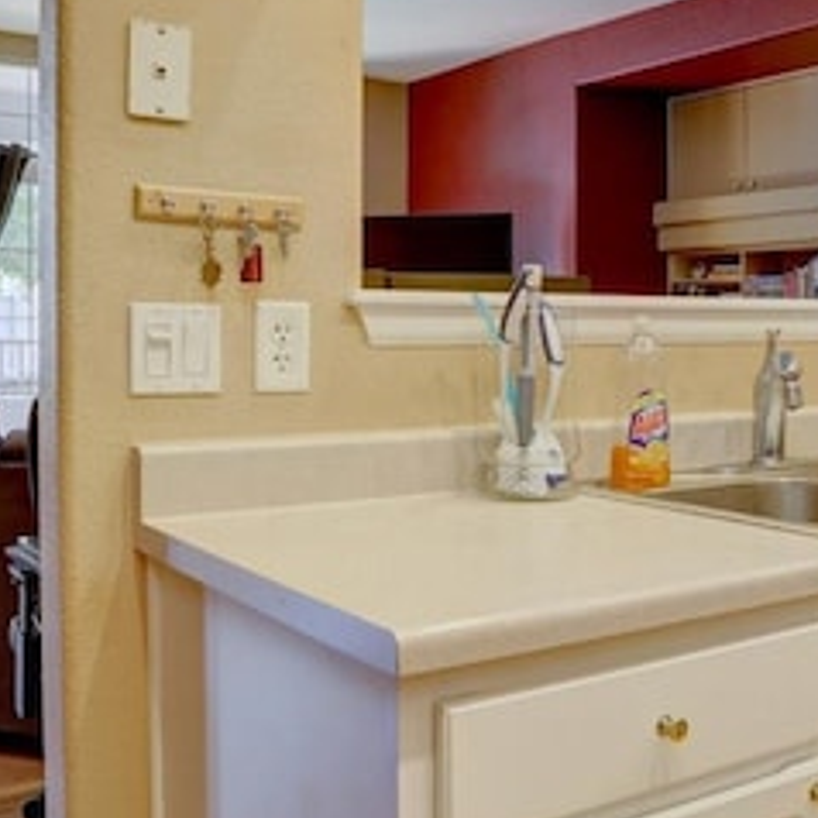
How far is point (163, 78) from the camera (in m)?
1.44
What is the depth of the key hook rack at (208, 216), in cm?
148.6
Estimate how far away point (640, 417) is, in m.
1.76
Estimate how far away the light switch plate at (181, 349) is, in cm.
145.7
